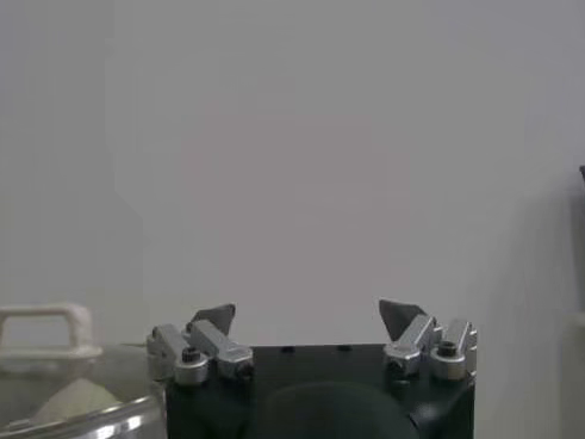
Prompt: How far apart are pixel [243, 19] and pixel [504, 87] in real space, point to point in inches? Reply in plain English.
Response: In the real scene, pixel [243, 19] and pixel [504, 87] are separated by 18.9 inches, point to point.

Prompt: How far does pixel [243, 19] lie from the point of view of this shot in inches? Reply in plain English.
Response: The z-distance from the camera to pixel [243, 19] is 26.9 inches.

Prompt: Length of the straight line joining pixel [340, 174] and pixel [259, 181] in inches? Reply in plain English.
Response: From pixel [340, 174] to pixel [259, 181] it is 5.4 inches.

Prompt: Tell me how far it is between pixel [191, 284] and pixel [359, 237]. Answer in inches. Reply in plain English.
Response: In the real scene, pixel [191, 284] and pixel [359, 237] are separated by 11.2 inches, point to point.

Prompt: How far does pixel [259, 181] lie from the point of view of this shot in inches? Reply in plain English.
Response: The z-distance from the camera to pixel [259, 181] is 25.7 inches.

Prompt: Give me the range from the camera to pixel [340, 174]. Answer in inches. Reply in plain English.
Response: From the lens, pixel [340, 174] is about 26.1 inches away.

